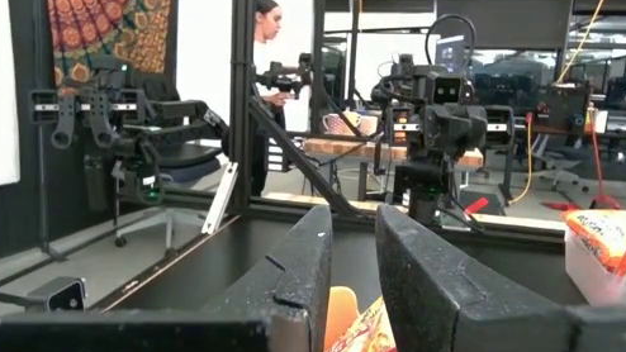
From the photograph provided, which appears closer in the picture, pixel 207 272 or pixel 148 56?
pixel 207 272

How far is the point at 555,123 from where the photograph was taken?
11.564 feet

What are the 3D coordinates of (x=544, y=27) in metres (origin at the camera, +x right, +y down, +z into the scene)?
(2.284, -1.469, 3.911)

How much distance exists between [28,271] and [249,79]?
2182mm

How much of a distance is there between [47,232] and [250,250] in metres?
2.462

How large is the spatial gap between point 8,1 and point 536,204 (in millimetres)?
4086

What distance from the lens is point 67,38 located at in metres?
2.485

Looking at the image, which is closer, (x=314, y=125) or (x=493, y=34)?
(x=314, y=125)

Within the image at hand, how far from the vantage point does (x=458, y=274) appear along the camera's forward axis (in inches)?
2.72

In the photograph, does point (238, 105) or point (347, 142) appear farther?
point (347, 142)

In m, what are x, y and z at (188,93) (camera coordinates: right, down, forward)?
(-1.006, -0.673, 3.324)

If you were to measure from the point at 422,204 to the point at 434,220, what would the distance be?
36mm

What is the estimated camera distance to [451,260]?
7.4cm

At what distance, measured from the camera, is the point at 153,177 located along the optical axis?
2.917 ft

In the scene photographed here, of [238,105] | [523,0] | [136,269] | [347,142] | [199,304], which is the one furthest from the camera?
[523,0]

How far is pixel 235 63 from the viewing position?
30.03 inches

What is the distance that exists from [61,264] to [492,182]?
3.540m

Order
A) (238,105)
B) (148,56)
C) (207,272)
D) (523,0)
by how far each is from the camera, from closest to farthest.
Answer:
1. (207,272)
2. (238,105)
3. (148,56)
4. (523,0)

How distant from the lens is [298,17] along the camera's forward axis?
3125 millimetres

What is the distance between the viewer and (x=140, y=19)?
2902 mm

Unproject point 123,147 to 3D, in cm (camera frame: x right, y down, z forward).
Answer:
(-37.4, -5.7, 82.0)

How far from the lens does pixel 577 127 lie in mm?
3461

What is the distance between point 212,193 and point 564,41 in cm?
424.3
